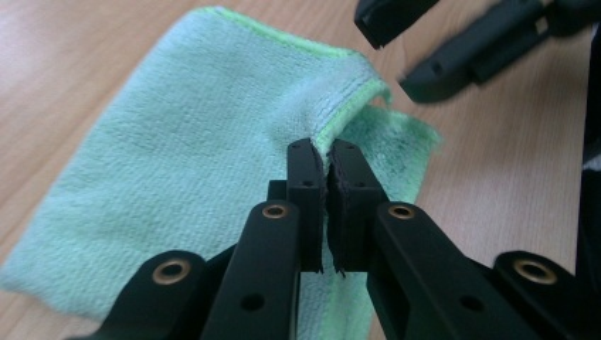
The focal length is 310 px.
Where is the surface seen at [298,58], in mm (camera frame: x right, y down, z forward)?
(-1, -50, 139)

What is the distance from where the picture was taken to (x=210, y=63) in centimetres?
13.7

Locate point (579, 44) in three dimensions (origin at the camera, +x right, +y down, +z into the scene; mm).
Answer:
(180, -81, 198)

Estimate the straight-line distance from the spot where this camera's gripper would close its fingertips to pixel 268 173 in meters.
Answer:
0.03

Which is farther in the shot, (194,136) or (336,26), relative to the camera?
(336,26)

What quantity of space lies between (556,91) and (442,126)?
8.1 cm

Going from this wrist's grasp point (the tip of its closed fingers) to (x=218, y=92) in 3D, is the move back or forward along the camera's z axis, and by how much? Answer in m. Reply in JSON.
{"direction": "forward", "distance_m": 0.024}

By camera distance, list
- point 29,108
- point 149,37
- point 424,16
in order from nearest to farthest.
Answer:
1. point 29,108
2. point 149,37
3. point 424,16

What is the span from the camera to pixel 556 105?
17.5 centimetres

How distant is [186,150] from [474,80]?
11.0 centimetres

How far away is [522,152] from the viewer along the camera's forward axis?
159mm

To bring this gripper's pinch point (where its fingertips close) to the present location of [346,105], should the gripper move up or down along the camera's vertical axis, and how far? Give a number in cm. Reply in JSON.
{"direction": "up", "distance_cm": 2.3}

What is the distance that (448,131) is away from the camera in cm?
16.0

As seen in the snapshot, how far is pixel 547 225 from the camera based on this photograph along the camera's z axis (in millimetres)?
144

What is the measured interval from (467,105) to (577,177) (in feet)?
0.21

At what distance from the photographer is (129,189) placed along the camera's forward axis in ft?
0.37

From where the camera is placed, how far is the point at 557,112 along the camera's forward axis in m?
0.17

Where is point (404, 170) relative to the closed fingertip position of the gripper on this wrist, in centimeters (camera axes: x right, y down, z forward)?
(3.7, -0.2, 2.6)

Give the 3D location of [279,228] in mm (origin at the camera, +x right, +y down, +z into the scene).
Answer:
(-5, 13, 67)

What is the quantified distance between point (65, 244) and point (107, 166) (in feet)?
0.10

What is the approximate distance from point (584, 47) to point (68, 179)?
291mm

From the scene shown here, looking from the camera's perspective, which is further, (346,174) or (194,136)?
(194,136)

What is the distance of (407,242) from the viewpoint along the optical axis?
2.49 inches

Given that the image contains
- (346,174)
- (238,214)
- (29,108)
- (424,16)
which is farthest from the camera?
(424,16)

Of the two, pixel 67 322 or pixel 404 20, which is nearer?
pixel 67 322

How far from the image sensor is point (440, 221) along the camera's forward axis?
14.0cm

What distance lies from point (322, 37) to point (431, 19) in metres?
0.07
